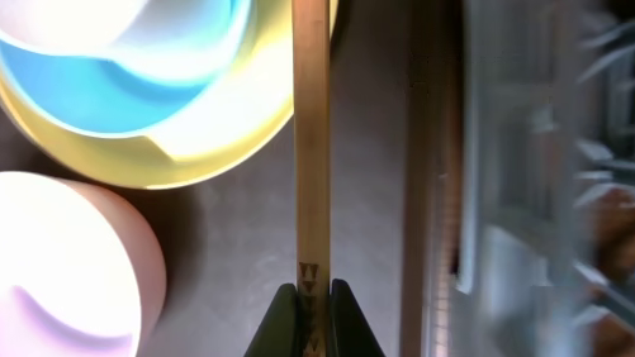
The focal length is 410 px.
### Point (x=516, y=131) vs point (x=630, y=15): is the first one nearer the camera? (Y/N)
Y.

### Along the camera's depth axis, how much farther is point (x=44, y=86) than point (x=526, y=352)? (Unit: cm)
Approximately 3.8 centimetres.

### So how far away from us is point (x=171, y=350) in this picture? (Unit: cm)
Approximately 22.7 centimetres.

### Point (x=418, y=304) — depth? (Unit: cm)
Approximately 20.4 centimetres.

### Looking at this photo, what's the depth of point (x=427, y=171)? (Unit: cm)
Approximately 19.6 centimetres.

